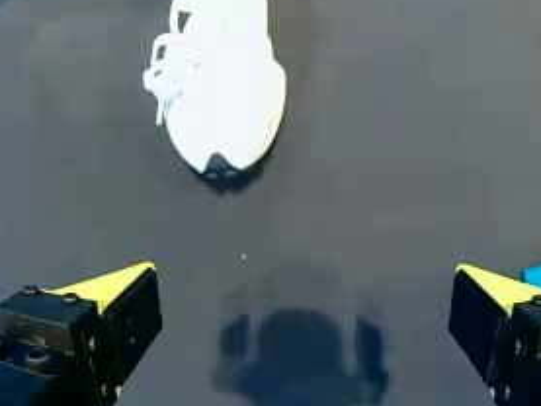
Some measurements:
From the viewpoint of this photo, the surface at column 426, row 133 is 349mm away.
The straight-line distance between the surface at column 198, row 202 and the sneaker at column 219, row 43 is 135mm.
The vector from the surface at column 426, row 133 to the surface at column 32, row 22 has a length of 470mm.
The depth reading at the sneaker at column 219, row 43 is 294mm.
